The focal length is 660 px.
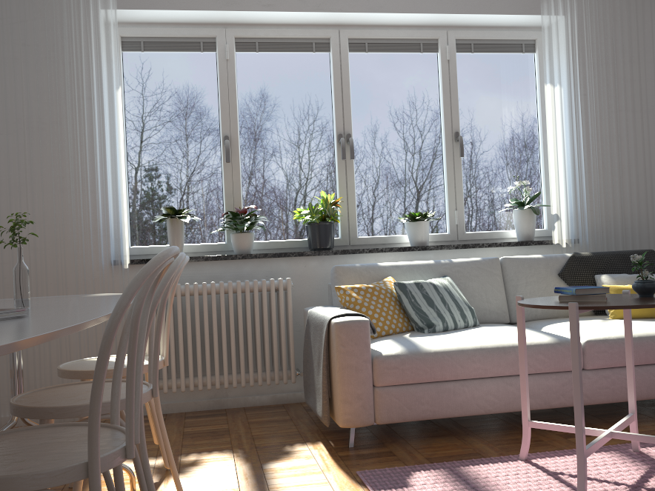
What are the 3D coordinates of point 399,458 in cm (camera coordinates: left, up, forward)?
(-31, -92, 284)

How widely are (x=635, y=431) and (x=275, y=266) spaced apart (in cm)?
217

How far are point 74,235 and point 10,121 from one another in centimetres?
74

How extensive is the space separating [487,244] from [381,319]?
1.21 m

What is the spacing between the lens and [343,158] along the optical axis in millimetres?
4317

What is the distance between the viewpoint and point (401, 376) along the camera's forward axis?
3.02 metres

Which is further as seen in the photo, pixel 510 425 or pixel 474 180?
pixel 474 180

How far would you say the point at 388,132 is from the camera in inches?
177

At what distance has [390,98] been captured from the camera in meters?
4.52

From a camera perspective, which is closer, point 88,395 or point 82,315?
point 82,315

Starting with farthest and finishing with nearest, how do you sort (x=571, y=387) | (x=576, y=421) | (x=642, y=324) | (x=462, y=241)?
(x=462, y=241) → (x=642, y=324) → (x=571, y=387) → (x=576, y=421)

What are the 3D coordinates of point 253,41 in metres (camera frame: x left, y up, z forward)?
(0.49, 1.35, 4.33)

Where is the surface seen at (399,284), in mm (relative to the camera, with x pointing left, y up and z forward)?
(-388, -209, 3577)

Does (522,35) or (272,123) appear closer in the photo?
(272,123)

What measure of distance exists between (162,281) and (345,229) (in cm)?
262

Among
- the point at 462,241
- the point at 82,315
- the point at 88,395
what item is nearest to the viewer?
the point at 82,315

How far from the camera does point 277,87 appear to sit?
437 cm

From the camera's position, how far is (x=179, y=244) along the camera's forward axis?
13.0ft

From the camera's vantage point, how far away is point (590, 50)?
4426 mm

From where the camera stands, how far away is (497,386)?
3109mm

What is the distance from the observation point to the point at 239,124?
14.2ft

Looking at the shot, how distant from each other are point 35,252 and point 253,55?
6.13ft

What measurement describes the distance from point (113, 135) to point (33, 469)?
2938 millimetres
